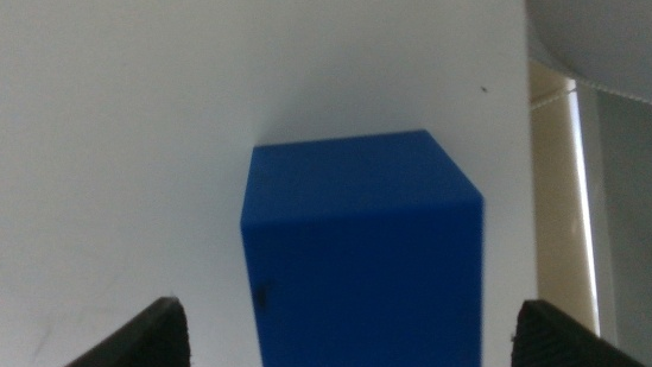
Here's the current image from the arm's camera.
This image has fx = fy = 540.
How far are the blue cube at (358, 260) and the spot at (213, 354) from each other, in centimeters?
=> My estimate is 9.3 centimeters.
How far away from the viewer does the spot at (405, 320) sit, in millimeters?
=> Its depth is about 117 millimeters.
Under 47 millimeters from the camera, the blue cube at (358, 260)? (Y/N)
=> N
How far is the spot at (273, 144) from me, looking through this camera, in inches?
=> Maybe 6.3 inches.
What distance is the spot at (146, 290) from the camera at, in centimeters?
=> That's 17.1 centimeters.
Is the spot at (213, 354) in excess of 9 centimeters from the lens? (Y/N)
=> Y
